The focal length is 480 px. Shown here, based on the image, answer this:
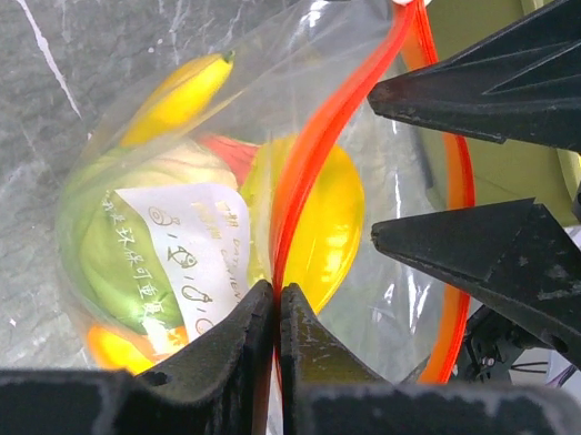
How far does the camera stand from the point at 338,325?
0.432 m

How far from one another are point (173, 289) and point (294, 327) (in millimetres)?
106

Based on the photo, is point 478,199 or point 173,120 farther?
point 478,199

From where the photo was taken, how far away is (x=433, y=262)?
185 millimetres

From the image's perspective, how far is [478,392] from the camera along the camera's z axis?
0.109ft

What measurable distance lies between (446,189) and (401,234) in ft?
1.037

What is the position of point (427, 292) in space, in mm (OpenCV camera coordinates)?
(144, 79, 500)

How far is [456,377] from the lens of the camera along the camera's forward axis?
0.513 metres

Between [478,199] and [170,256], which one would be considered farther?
[478,199]

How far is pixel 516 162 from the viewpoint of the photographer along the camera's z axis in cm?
40.4

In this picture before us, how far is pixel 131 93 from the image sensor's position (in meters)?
0.344

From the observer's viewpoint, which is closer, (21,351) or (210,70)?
(210,70)

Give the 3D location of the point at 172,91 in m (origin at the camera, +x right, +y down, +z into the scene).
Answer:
(-0.063, -0.067, 0.260)

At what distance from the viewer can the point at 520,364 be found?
0.572m

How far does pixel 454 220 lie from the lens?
200 mm

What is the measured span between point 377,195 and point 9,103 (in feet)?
1.035

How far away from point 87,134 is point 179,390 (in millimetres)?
299

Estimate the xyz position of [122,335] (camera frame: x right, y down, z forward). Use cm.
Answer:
(-7.9, 5.6, 22.4)

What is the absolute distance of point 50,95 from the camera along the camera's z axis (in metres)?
0.318

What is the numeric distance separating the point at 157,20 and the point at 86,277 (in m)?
0.234

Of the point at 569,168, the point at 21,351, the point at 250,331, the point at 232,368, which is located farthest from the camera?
the point at 569,168

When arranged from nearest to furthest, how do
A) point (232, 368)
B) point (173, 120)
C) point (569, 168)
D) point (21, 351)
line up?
point (232, 368) → point (173, 120) → point (21, 351) → point (569, 168)

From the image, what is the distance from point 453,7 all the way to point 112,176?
0.337m
